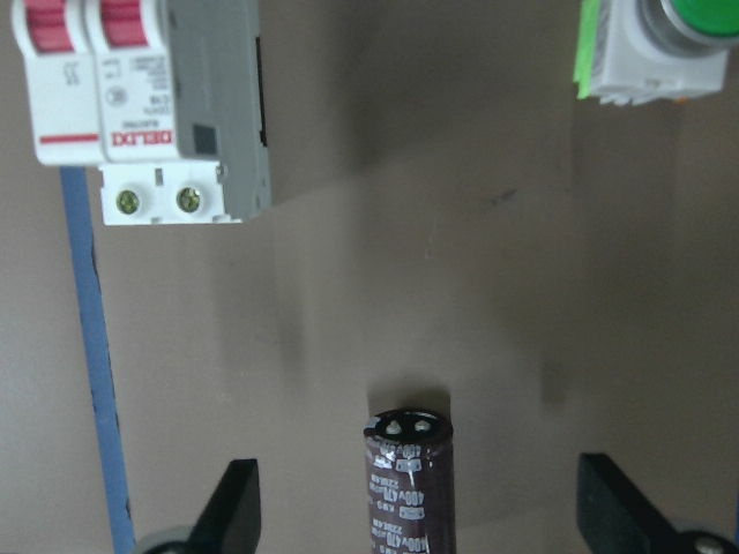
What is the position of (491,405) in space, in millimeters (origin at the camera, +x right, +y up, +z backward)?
(41, -46, -189)

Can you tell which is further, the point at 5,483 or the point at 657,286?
the point at 5,483

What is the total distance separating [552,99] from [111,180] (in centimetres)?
13.4

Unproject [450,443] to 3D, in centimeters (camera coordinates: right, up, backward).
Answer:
(2.5, -5.5, -17.6)

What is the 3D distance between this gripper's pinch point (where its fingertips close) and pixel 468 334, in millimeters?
50

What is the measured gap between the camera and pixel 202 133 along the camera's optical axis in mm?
133

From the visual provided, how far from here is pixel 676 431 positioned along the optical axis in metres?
0.184

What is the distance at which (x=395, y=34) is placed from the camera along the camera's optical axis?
0.171 metres

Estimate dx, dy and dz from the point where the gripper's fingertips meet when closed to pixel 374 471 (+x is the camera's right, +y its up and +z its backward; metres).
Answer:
(-0.012, -0.005, -0.012)

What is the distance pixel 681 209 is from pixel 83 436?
23.2 centimetres

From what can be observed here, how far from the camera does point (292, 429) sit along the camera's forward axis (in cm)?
19.9

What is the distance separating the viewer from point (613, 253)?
17.5cm

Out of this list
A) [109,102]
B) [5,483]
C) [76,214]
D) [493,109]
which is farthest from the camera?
[5,483]

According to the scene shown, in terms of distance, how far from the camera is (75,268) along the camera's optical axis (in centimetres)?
19.7

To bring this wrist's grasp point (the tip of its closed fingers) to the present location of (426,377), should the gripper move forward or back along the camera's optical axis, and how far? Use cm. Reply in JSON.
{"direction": "forward", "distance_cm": 3.0}

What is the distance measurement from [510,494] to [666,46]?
0.152 m

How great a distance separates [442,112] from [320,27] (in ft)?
0.159

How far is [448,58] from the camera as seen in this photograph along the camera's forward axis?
0.557ft

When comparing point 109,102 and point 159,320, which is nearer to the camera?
point 109,102

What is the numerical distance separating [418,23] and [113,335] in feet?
0.508

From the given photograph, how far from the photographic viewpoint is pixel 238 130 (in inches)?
6.14

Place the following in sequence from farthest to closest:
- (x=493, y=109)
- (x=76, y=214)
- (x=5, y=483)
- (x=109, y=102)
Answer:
(x=5, y=483), (x=76, y=214), (x=493, y=109), (x=109, y=102)

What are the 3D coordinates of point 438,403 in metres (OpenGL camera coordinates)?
(0.023, -0.046, -0.192)

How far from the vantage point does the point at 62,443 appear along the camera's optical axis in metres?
0.211

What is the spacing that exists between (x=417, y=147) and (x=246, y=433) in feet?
0.401

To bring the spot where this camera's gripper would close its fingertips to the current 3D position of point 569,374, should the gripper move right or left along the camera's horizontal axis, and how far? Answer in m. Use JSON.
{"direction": "right", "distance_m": 0.056}

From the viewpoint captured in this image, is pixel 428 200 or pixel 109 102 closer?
pixel 109 102
